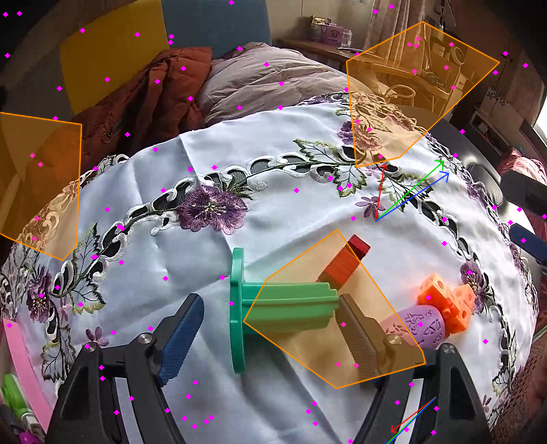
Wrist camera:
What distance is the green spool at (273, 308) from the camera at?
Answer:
About 105 mm
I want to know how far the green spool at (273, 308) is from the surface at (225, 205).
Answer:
About 104 mm
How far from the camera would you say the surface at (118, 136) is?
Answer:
About 328 mm
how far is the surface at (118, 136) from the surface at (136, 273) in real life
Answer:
About 383 mm
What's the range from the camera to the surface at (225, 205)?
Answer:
About 176 mm
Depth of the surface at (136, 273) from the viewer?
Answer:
About 140 mm
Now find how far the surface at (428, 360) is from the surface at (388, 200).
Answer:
About 166 mm
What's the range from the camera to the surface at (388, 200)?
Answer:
About 185 mm
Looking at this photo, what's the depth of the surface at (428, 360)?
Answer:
About 56 mm
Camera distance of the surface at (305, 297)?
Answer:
About 109 mm
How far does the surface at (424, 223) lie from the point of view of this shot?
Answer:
About 174 mm
